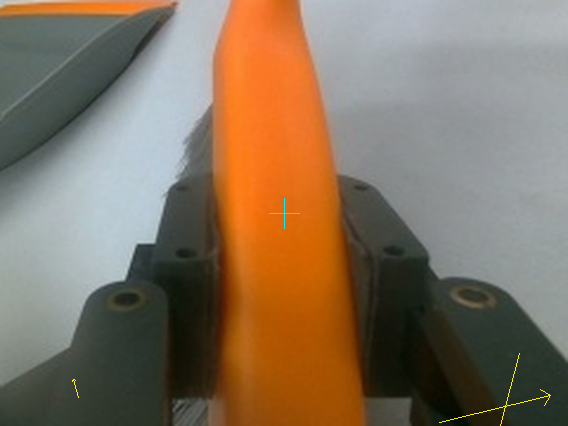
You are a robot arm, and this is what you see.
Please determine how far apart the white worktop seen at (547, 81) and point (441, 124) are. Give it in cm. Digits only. 2.8
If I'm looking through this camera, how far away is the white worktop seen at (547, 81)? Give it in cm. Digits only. 14.1
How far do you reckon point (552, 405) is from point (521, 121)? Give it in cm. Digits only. 10.1
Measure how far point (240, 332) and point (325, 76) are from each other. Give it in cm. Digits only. 12.0
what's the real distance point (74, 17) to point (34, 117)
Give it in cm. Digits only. 9.3
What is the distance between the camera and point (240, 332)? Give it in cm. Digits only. 7.4
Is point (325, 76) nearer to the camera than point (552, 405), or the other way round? point (552, 405)
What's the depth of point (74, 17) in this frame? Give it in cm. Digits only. 26.9
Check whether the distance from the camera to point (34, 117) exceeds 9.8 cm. yep
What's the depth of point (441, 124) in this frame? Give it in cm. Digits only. 14.8
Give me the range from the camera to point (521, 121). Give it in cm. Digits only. 13.8
